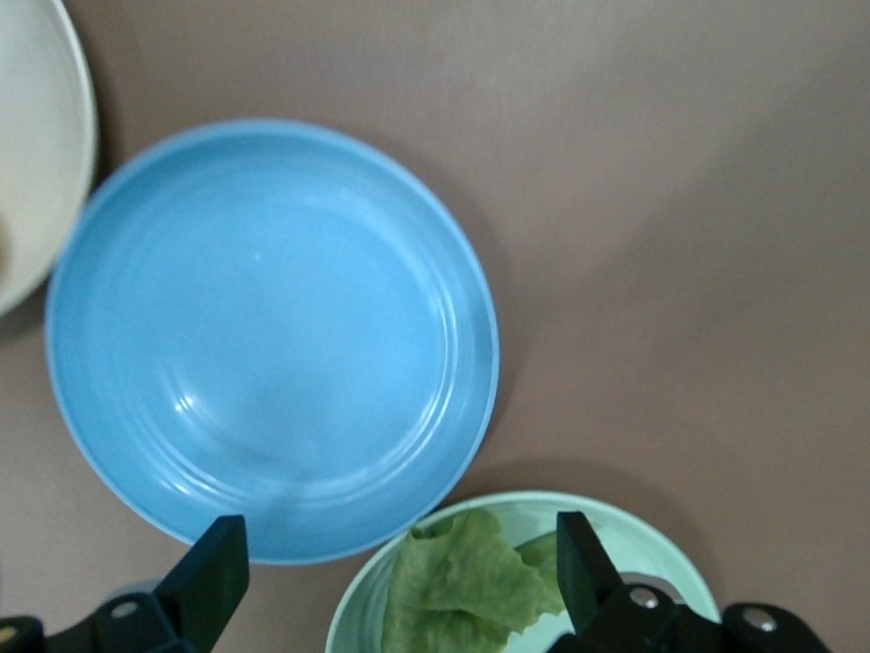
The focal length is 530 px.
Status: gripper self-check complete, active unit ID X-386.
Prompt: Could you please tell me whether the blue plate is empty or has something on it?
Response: It's empty.

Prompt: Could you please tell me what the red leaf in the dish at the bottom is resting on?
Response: The leaf is actually green, not red, and it is resting on a light green dish.

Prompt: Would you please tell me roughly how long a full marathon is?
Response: About 42.2 kilometres

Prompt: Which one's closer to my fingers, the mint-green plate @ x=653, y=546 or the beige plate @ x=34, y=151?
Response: The mint-green plate

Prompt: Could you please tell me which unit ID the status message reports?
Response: X-386

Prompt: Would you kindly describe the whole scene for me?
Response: Three round dishes sit on a plain brownish surface: a blue one, a pale cream one partly out of view at the left, and a light green one at the bottom. The light green dish holds a leafy green piece that looks like lettuce. Two black gripper fingers reach in from the bottom edge.

